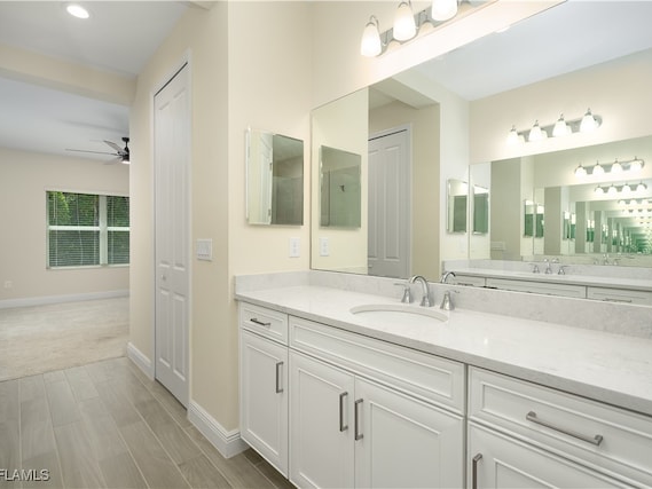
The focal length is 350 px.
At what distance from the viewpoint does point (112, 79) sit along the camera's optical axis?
3.34 meters

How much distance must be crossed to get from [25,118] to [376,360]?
5515mm

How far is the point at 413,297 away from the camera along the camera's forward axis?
5.64ft

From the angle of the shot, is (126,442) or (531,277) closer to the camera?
(531,277)

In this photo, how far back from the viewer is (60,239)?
22.0 feet

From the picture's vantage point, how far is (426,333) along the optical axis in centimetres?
115

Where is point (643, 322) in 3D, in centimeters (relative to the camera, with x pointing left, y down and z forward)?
(-101, 25, 109)

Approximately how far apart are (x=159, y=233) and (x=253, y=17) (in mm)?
1756

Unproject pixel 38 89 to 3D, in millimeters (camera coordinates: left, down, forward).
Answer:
(2902, -1564, 3666)

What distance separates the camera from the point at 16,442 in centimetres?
214

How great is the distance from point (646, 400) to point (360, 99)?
1842 mm

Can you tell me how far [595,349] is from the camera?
98 centimetres

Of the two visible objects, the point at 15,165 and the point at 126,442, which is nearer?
the point at 126,442

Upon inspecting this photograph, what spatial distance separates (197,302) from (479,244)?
1704 mm

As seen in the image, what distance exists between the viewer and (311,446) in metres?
1.47

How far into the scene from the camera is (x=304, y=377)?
151 centimetres

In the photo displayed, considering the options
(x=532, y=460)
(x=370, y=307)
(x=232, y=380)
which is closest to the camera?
(x=532, y=460)

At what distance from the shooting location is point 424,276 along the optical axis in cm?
175

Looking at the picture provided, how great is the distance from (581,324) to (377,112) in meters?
1.40

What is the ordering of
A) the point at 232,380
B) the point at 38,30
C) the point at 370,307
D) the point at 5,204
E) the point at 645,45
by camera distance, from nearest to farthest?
the point at 645,45 < the point at 370,307 < the point at 232,380 < the point at 38,30 < the point at 5,204

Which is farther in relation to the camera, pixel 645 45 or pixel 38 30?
pixel 38 30

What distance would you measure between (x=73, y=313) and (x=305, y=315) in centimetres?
575

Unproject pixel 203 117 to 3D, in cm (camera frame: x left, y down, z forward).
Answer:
(76, -79, 221)
